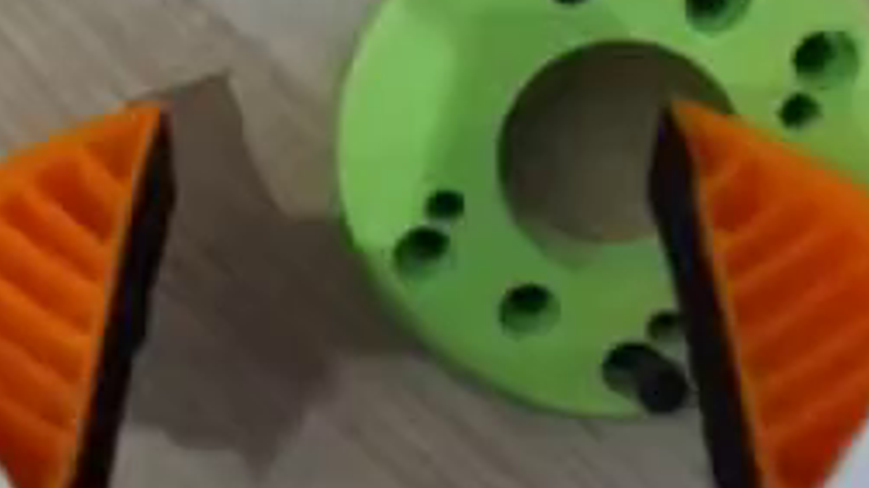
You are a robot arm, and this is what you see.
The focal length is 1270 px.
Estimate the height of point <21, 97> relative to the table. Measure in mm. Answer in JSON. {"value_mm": 0}
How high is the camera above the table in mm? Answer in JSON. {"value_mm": 221}
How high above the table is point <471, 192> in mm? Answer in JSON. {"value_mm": 21}
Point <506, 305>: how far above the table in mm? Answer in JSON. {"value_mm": 16}
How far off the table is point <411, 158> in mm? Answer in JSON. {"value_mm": 20}
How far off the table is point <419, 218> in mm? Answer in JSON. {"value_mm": 20}
